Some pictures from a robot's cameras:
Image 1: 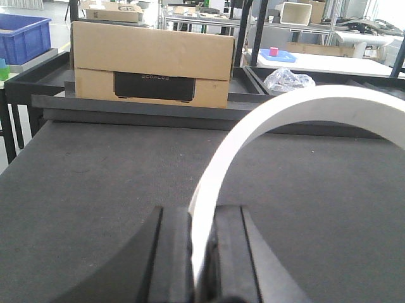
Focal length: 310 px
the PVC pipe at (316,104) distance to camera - 16.7 centimetres
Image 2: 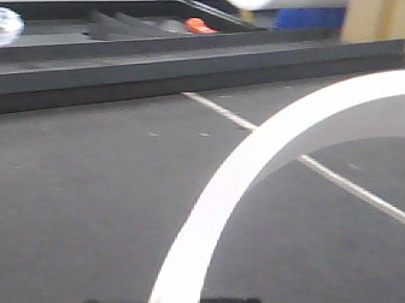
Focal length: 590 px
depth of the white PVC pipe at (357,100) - 17.1 centimetres
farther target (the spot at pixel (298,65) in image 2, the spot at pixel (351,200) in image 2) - the spot at pixel (298,65) in image 2
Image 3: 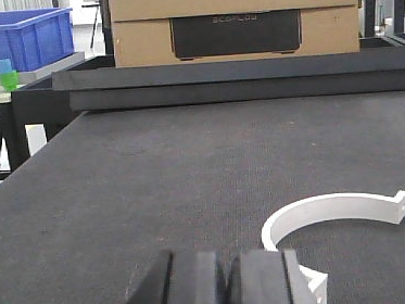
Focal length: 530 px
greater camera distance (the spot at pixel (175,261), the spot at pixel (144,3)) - the spot at pixel (144,3)
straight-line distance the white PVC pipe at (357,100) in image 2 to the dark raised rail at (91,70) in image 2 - 102.9 centimetres
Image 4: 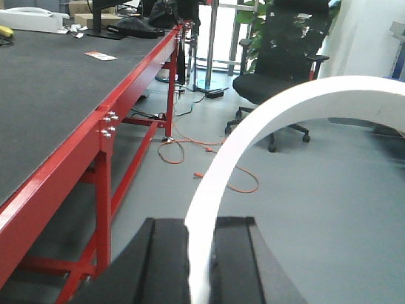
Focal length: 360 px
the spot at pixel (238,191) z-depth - 206.3 centimetres
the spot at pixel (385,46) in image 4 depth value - 271.6 centimetres
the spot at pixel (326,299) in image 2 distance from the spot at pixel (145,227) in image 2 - 24.8 centimetres
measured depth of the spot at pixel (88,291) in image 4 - 8.0 centimetres
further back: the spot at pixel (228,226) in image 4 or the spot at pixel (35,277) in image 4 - the spot at pixel (35,277) in image 4
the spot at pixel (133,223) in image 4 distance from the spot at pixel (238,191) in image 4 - 62.7 centimetres
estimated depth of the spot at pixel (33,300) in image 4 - 127.5 centimetres
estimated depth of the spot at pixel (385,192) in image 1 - 78.2 centimetres
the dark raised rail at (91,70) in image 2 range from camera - 115.6 centimetres
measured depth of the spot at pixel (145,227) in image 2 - 79.7 centimetres
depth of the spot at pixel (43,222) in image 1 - 58.4 centimetres
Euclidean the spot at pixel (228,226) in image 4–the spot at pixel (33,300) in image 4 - 139.7 centimetres
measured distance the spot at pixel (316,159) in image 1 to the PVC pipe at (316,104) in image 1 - 79.0 centimetres
